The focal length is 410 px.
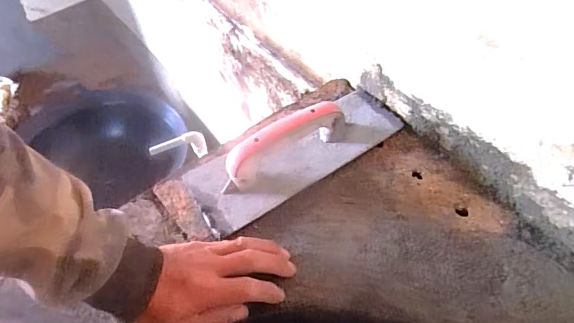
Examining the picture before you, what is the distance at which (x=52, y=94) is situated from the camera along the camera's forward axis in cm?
159.4

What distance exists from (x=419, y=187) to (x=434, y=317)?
0.156 metres

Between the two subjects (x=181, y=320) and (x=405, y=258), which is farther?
(x=405, y=258)

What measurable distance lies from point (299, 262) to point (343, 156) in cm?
15.0

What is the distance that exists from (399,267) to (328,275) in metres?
0.075

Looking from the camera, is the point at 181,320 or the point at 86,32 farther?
the point at 86,32

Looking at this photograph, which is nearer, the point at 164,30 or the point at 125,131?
the point at 164,30

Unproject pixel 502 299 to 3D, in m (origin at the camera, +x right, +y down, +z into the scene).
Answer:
(0.212, 0.136, 0.407)

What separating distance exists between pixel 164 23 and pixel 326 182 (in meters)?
1.065

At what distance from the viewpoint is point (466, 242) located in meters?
0.449

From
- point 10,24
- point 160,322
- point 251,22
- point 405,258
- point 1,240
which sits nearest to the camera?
point 1,240

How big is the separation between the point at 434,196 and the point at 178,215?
0.305 m

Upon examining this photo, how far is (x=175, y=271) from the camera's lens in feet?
1.295

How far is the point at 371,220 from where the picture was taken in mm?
475

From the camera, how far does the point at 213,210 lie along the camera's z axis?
1.598 ft

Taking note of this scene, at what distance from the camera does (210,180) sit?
0.520 m

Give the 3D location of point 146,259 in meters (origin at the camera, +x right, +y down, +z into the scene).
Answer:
(-0.136, 0.095, 0.401)

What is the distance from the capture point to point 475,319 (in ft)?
1.301

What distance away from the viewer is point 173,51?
153.3 cm

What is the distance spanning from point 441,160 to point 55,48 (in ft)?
6.889

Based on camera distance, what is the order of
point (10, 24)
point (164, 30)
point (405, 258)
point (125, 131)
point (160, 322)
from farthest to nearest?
1. point (10, 24)
2. point (125, 131)
3. point (164, 30)
4. point (405, 258)
5. point (160, 322)

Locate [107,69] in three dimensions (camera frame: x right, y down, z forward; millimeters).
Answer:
(-905, -462, 2084)

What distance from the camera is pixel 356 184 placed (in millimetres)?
504
